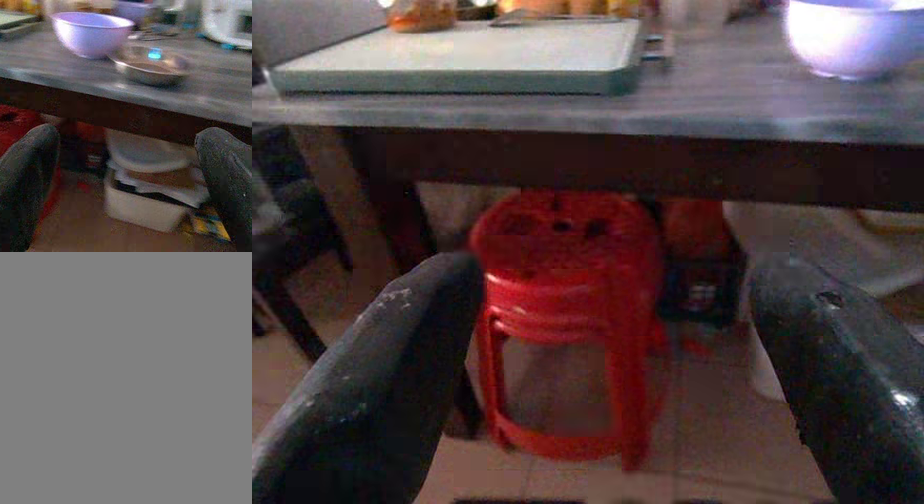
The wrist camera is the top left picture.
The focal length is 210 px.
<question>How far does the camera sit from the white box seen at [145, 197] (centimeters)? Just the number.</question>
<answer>72.0</answer>
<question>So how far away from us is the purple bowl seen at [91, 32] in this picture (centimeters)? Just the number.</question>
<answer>32.3</answer>
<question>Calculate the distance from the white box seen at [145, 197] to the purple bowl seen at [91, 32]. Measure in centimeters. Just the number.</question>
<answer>56.2</answer>
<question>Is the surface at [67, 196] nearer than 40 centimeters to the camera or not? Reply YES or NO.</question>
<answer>NO</answer>
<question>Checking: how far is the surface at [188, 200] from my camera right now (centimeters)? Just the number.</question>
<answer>70.8</answer>
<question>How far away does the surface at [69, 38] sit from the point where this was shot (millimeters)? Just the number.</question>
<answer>346</answer>
